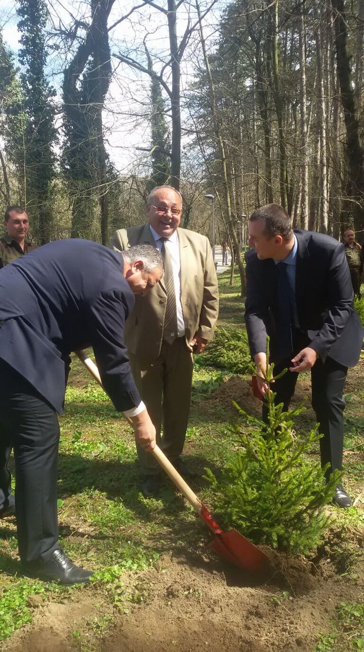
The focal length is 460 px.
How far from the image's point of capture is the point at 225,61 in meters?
12.8

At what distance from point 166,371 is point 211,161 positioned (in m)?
10.4

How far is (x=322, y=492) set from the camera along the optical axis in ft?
8.48

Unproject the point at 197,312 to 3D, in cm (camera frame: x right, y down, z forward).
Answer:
(12, -10, 349)

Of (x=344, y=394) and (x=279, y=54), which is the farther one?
(x=279, y=54)

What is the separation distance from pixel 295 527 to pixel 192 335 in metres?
1.48

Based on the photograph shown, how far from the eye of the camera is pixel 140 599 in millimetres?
2471

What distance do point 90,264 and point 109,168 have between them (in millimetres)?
13321

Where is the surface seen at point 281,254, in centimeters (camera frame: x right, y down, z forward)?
(66, -48, 310)

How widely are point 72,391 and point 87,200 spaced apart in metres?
8.91

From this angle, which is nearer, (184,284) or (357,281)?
(184,284)

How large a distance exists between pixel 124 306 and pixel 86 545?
161 centimetres

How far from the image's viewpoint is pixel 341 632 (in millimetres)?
2242

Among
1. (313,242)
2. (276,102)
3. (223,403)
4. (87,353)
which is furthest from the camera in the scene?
(276,102)

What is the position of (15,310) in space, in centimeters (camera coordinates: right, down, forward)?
(-83, -8, 231)

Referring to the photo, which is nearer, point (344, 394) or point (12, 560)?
point (12, 560)

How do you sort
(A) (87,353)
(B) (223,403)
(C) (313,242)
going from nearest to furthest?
(C) (313,242) < (B) (223,403) < (A) (87,353)

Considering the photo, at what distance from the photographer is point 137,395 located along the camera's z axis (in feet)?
8.34

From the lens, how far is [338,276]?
3080 millimetres

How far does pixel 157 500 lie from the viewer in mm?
3467

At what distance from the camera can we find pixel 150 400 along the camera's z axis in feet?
11.7

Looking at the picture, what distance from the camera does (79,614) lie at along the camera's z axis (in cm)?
233

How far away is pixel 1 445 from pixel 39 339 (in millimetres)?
1028
